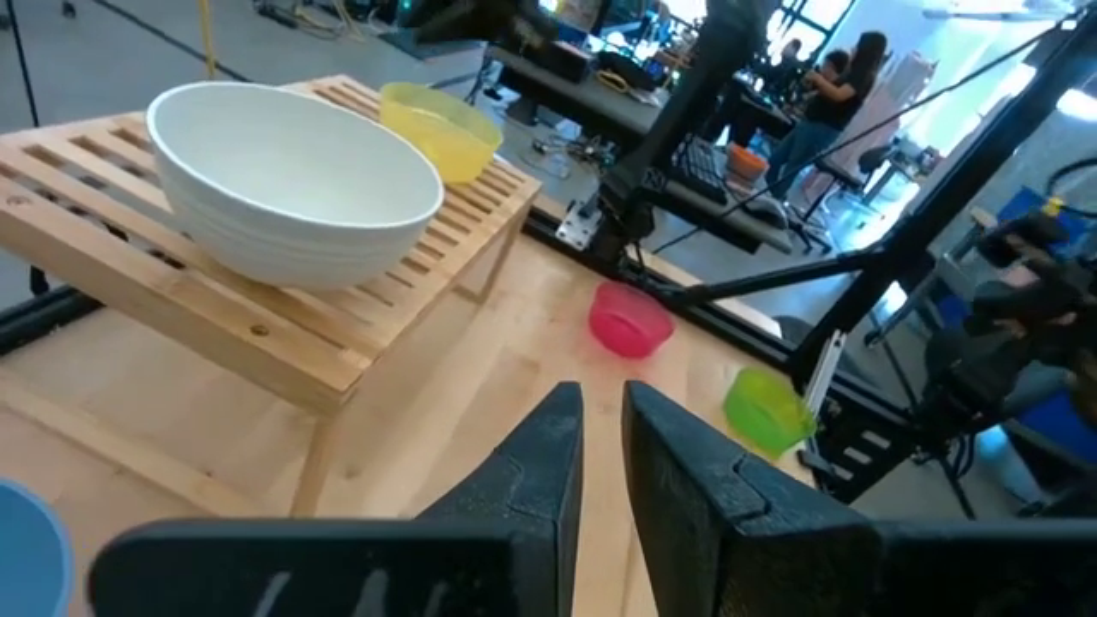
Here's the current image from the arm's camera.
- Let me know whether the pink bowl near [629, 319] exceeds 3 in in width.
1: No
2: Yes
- 2: Yes
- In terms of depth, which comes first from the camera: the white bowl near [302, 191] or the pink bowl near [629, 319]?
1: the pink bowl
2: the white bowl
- 2: the white bowl
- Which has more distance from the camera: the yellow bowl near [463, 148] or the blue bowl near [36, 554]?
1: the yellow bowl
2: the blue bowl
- 1: the yellow bowl
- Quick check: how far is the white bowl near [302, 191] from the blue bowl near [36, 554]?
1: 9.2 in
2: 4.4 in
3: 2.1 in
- 1: 9.2 in
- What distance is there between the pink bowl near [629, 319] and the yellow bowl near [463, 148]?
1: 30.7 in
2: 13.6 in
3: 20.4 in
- 2: 13.6 in
